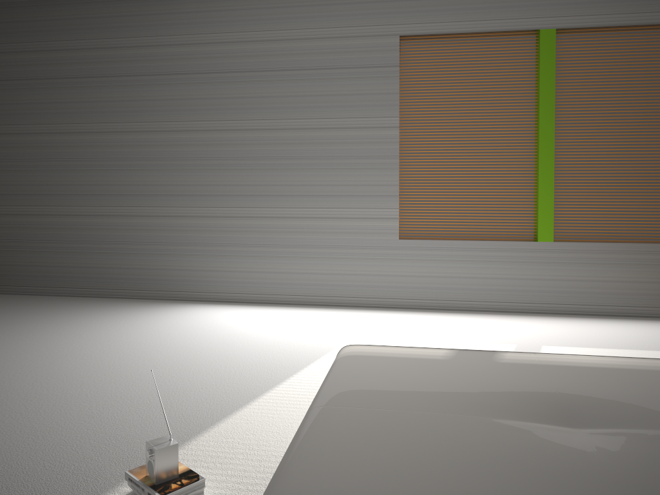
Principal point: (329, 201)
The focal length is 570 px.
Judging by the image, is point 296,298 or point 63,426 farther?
point 296,298

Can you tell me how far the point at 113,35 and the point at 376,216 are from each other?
3293 millimetres

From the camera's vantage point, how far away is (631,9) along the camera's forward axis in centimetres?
503

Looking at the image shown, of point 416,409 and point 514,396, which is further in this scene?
point 514,396

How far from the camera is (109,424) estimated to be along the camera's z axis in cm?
283

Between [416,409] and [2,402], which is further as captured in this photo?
[2,402]

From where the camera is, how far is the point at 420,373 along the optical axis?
2025 mm

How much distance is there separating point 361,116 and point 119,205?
8.78 ft

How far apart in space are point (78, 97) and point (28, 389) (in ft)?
11.6

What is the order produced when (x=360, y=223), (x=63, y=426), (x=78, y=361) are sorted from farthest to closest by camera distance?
(x=360, y=223) → (x=78, y=361) → (x=63, y=426)

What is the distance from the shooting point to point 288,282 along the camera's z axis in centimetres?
564

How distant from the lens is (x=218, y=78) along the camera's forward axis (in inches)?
224

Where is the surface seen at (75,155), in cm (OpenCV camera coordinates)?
(-267, -49, 599)

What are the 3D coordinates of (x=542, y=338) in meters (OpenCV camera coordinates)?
(1.64, 1.06, 4.40)

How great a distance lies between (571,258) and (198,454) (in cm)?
390

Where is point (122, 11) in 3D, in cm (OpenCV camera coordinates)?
(-213, -195, 585)

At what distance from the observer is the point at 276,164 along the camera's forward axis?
18.4ft

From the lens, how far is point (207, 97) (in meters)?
5.72

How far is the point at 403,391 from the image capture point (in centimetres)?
185

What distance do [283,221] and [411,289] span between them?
140 cm

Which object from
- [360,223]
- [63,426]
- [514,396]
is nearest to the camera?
[514,396]

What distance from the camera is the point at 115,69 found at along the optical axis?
5883 millimetres

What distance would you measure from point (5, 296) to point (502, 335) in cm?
506
